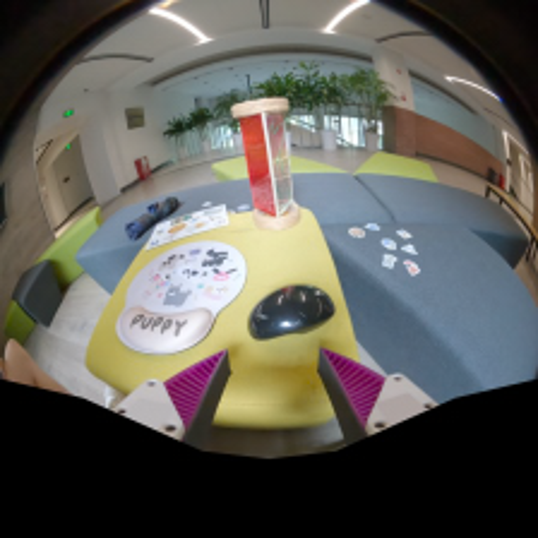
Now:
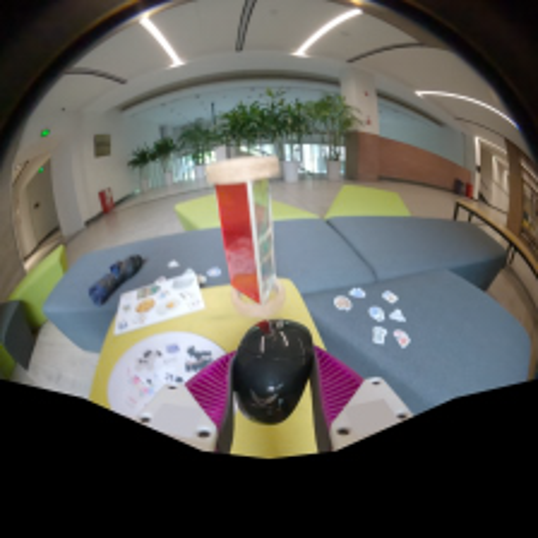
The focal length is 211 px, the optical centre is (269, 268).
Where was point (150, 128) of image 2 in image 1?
[184, 100]
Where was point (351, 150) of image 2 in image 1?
[388, 124]
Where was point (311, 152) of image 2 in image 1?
[349, 125]
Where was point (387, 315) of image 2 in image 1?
[399, 247]
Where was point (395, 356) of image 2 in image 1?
[403, 281]
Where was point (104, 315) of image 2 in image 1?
[137, 249]
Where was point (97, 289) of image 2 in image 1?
[134, 224]
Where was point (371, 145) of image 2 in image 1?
[407, 121]
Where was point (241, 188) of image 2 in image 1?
[256, 118]
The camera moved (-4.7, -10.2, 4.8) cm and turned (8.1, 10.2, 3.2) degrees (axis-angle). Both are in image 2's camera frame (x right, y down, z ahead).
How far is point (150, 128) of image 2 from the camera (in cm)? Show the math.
In image 1: (184, 100)
Lens distortion: too large to triangulate
Depth by eye ≈ 439.7 cm
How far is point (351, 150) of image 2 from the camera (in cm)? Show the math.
In image 1: (388, 124)
Lens distortion: too large to triangulate
Depth by eye ≈ 390.8 cm
